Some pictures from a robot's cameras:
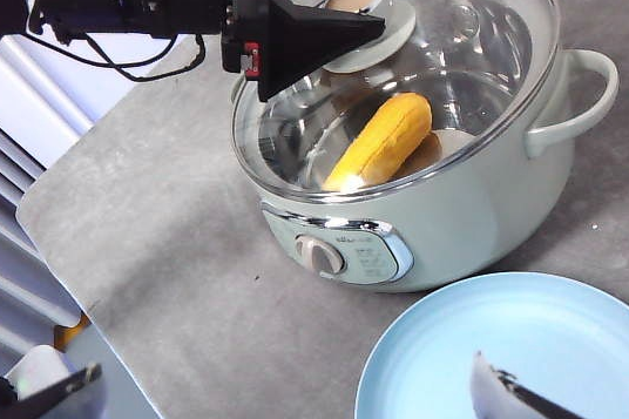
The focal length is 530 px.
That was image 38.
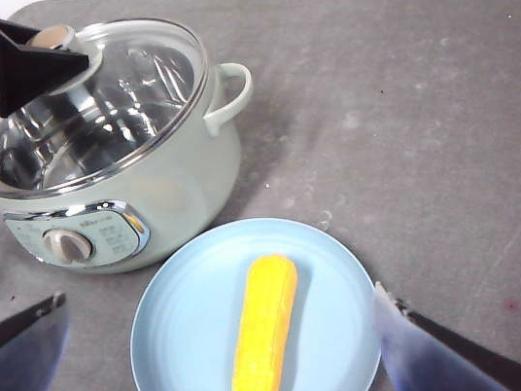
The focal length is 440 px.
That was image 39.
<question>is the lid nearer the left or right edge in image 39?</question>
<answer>left</answer>
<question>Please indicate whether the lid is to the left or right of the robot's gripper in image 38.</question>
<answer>right</answer>
